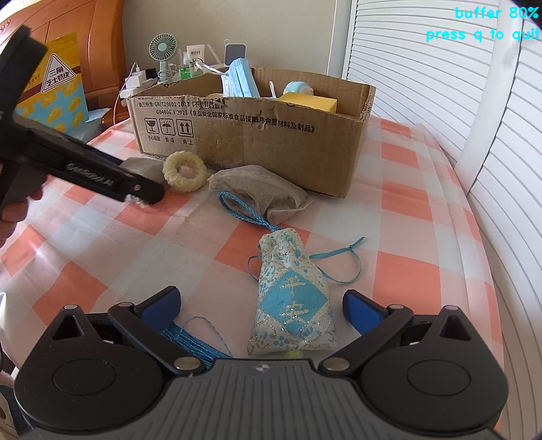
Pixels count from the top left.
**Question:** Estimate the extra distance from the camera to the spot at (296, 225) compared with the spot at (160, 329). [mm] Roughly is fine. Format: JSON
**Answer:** {"answer_mm": 87}

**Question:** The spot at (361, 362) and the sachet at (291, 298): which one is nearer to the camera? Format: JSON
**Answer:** {"answer": "spot at (361, 362)"}

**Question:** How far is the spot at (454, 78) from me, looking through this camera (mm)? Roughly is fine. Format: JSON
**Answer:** {"answer_mm": 294}

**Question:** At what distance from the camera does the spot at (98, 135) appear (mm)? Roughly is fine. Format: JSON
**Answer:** {"answer_mm": 586}

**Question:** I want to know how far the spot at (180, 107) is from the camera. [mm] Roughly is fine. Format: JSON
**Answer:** {"answer_mm": 208}

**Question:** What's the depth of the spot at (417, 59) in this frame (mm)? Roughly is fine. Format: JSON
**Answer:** {"answer_mm": 388}

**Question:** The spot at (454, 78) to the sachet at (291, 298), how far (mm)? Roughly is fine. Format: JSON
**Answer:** {"answer_mm": 487}

